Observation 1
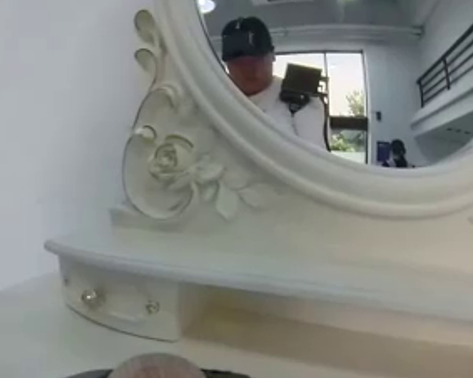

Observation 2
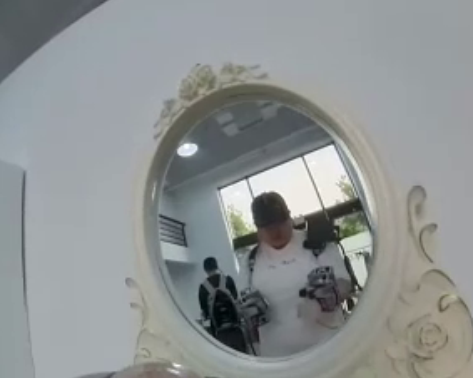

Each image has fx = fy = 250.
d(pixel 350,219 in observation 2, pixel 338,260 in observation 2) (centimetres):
7.3
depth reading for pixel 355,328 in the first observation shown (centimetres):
27.0
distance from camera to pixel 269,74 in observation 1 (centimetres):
32.1
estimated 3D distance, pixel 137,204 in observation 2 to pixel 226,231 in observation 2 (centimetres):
22.4
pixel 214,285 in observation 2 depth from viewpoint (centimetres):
49.4
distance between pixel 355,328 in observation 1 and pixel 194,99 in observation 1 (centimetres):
33.4
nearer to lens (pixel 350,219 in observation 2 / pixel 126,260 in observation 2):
pixel 350,219 in observation 2
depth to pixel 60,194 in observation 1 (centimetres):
45.0
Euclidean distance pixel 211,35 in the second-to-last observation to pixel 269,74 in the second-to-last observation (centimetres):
8.9
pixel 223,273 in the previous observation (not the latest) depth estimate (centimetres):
19.1
